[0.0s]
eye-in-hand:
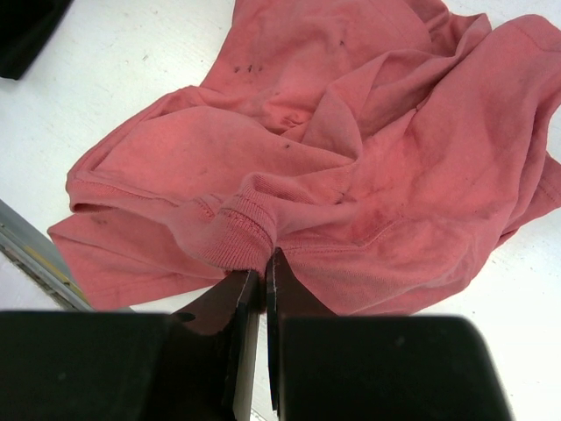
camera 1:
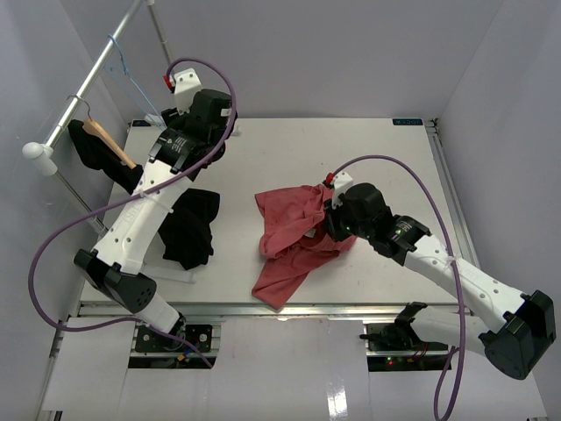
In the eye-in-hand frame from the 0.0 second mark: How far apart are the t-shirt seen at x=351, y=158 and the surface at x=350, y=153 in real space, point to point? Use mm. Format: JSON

{"value_mm": 3}

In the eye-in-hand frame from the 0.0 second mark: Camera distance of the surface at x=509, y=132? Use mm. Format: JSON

{"value_mm": 231}

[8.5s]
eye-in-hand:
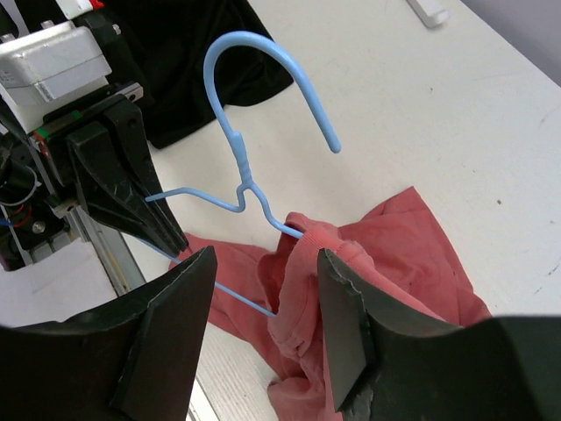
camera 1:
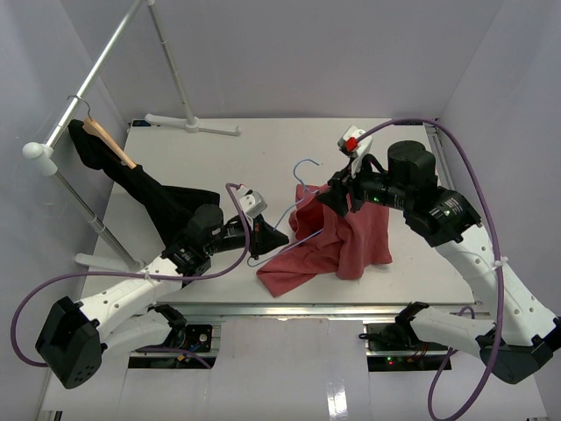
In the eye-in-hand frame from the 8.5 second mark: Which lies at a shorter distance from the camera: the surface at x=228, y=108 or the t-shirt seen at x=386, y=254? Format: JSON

{"value": "t-shirt seen at x=386, y=254"}

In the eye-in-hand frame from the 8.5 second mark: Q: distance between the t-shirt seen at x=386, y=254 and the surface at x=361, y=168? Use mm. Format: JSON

{"value_mm": 139}

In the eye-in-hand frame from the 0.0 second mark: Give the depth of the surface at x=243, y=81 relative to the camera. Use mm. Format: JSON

{"value_mm": 298}

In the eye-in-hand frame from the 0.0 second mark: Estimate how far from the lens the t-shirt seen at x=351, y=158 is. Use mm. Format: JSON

{"value_mm": 234}

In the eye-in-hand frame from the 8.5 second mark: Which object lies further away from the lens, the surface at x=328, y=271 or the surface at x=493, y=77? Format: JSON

{"value": "surface at x=493, y=77"}

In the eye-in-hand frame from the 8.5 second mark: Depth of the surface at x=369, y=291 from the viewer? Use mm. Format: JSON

{"value_mm": 96}

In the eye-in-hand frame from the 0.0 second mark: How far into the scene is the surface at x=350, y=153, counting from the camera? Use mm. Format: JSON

{"value_mm": 234}

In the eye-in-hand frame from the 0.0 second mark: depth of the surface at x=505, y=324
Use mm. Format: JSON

{"value_mm": 281}

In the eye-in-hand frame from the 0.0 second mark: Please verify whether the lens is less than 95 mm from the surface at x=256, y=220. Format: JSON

{"value": false}

